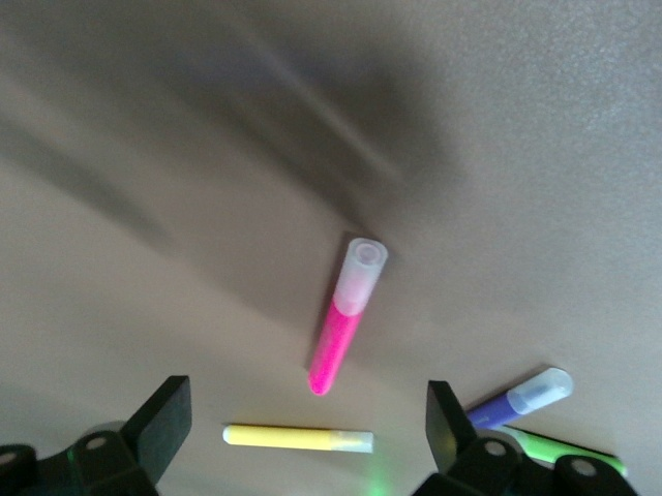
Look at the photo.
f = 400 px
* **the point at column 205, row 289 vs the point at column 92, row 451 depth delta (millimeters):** 96
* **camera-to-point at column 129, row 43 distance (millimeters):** 110
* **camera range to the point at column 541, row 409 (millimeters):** 256
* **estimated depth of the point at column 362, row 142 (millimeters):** 125
